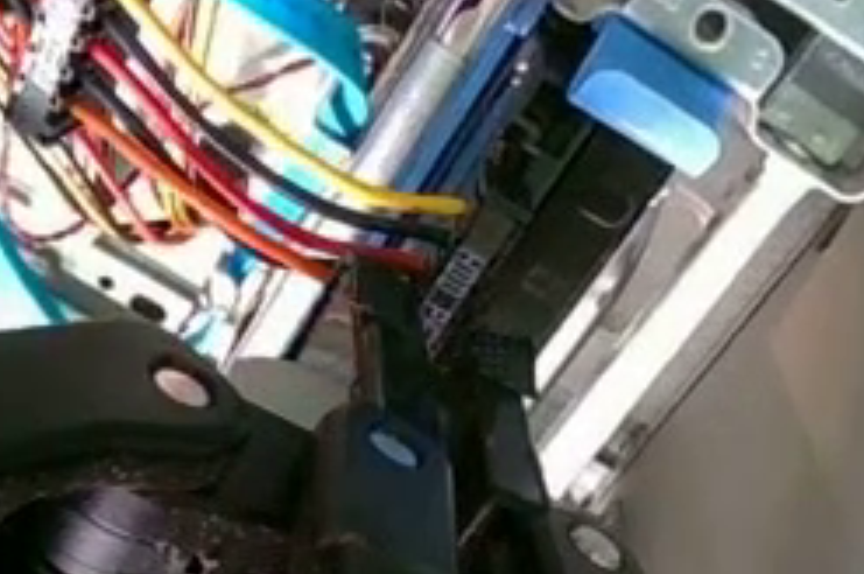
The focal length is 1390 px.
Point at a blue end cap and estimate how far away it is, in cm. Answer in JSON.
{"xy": [638, 85], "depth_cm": 14.5}
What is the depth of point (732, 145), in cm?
15.7
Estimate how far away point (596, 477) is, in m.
0.346
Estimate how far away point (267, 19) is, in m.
0.197
